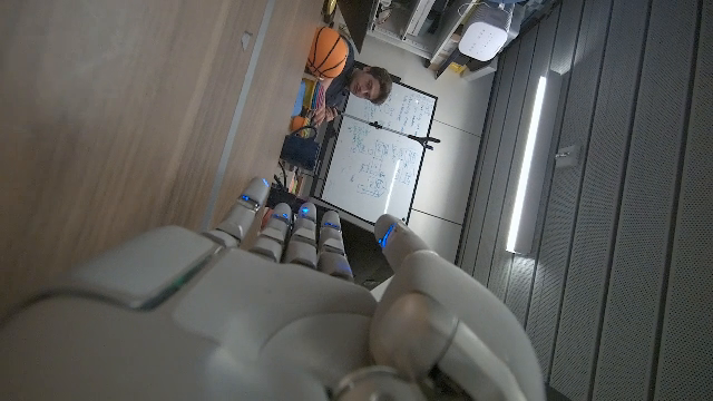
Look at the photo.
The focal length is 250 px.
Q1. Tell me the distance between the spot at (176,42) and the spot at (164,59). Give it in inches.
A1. 0.6in.

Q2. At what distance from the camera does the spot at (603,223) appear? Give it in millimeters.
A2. 1282mm.

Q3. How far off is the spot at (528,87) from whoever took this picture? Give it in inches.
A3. 80.3in.

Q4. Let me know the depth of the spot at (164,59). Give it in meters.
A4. 0.152m.

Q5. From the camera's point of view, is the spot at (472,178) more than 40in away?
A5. Yes.

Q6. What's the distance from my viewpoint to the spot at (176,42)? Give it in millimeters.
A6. 159mm.

